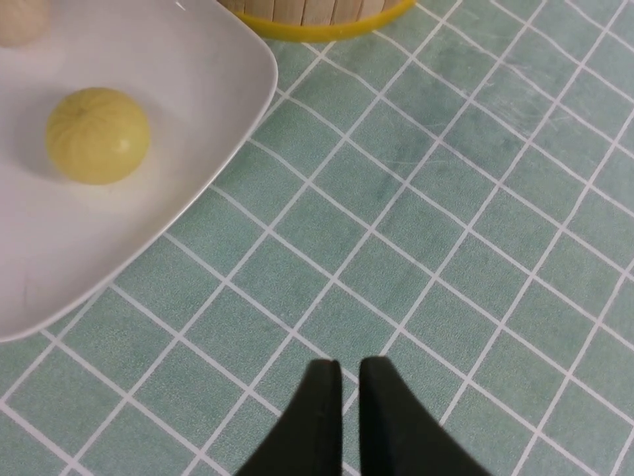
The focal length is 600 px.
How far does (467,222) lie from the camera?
0.383 metres

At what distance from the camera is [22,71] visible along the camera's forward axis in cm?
37.8

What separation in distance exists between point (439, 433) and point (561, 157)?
36.5cm

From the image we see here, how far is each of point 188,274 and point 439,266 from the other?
152 millimetres

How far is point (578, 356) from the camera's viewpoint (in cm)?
36.1

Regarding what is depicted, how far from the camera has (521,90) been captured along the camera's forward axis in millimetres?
423

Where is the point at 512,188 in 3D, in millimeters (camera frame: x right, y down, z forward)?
(129, -33, 396)

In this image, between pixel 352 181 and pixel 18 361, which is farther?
pixel 352 181

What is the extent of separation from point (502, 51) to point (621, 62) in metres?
0.092

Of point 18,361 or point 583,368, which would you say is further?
point 583,368

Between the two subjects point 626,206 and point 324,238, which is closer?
point 324,238

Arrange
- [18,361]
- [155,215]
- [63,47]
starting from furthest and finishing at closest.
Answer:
[63,47] → [155,215] → [18,361]

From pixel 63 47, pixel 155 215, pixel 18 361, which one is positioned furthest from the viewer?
pixel 63 47

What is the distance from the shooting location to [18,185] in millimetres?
352

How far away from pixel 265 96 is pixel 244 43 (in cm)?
4.2

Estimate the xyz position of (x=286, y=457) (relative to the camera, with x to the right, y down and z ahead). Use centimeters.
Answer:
(-0.4, 2.9, 7.9)

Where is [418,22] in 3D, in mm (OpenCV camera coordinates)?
(73, -154, 432)

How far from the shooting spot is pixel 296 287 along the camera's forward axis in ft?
1.161

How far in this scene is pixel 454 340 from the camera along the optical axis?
0.355 metres

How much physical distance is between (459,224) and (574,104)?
0.132 metres

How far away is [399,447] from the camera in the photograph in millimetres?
81

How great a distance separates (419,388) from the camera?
1.123 feet

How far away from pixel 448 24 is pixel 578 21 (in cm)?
10.3
